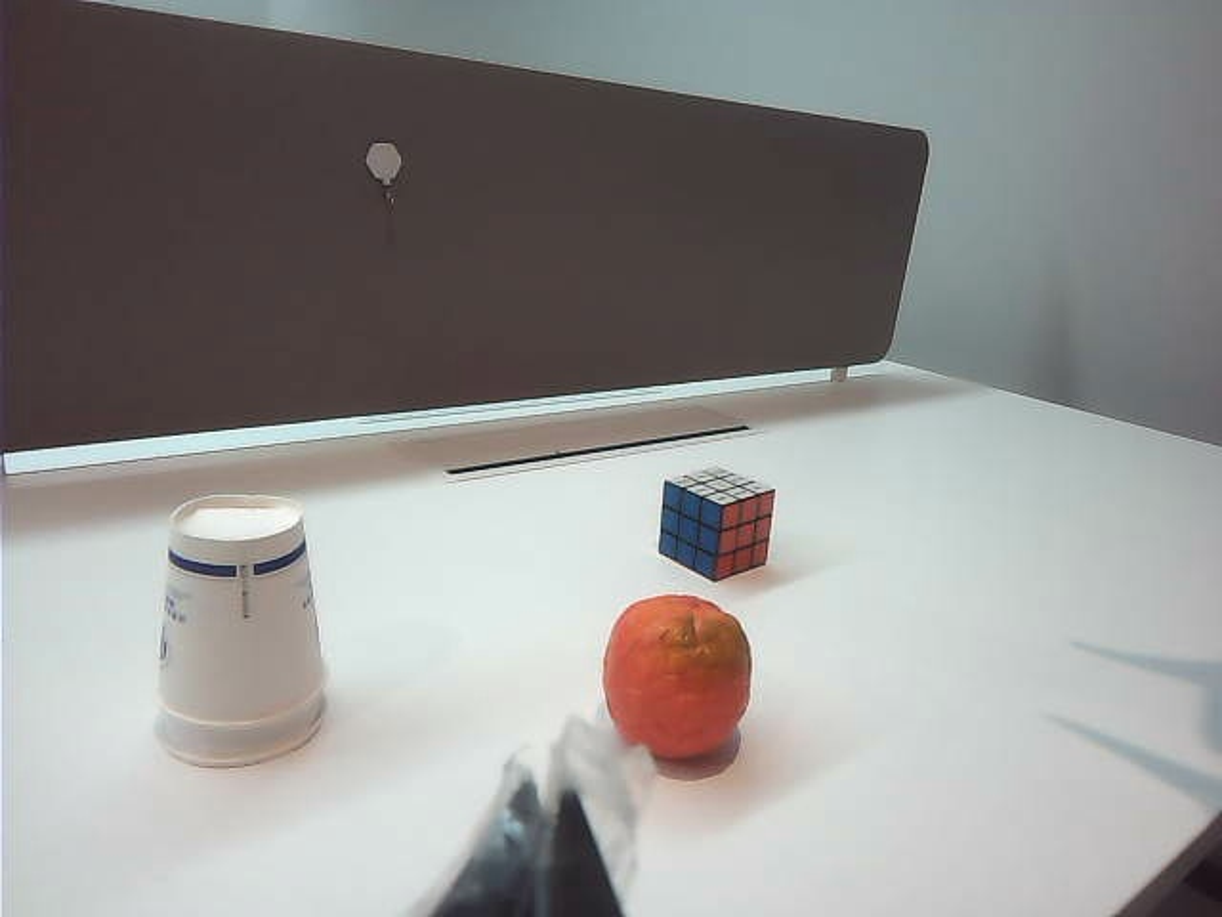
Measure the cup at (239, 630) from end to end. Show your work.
Physical size ≈ 11.9 cm
Opposite edges: (239, 495), (239, 765)
Size in pixels = 765 - 495 = 270 px
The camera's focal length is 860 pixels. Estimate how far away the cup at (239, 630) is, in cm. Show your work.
Depth = focal length × physical size / size in pixels = 860 × 11.9 / 270 = 37.9 cm
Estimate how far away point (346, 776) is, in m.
0.383
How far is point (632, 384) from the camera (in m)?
1.003
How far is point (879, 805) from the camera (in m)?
0.393
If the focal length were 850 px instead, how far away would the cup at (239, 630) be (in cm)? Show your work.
Depth = focal length × physical size / size in pixels = 850 × 11.9 / 270 = 37.5 cm
